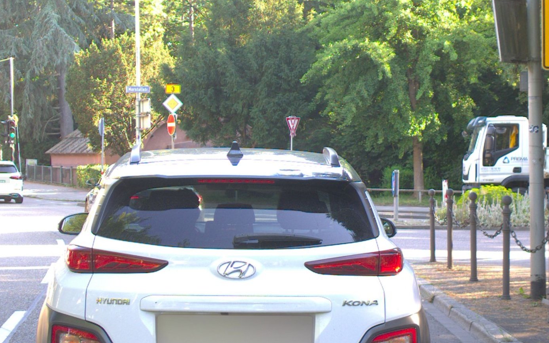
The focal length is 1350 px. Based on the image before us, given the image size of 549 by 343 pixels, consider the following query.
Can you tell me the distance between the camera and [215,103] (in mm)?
51989

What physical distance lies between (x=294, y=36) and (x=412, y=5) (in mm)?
5467

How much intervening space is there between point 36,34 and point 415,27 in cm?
3343

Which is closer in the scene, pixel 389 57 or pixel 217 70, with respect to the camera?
pixel 389 57

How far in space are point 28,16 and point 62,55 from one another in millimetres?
7160

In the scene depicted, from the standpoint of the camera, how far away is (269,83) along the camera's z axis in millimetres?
51183

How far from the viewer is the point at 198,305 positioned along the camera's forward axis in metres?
5.46

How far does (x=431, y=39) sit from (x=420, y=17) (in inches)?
79.3

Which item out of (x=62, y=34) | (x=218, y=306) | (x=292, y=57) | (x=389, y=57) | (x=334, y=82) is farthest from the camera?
(x=62, y=34)

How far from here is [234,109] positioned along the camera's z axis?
172ft

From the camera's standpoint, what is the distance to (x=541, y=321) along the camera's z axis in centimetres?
1206

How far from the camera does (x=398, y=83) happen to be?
162ft

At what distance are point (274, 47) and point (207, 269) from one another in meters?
45.6

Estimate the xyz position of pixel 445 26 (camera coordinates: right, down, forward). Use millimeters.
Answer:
(6424, -5394, 50892)

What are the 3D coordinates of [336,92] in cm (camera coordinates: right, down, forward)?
(234, -296, 5078)

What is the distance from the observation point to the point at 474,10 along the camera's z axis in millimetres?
55307

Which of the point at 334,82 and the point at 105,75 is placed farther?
the point at 105,75

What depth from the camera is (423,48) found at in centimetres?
4963

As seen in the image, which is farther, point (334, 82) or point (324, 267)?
point (334, 82)

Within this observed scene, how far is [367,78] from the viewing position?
4994 cm

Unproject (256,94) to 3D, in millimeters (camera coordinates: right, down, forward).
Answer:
(-674, -2884, 51325)

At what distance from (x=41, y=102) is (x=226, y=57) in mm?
25649

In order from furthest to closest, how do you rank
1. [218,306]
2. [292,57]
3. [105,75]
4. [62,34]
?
[62,34]
[105,75]
[292,57]
[218,306]
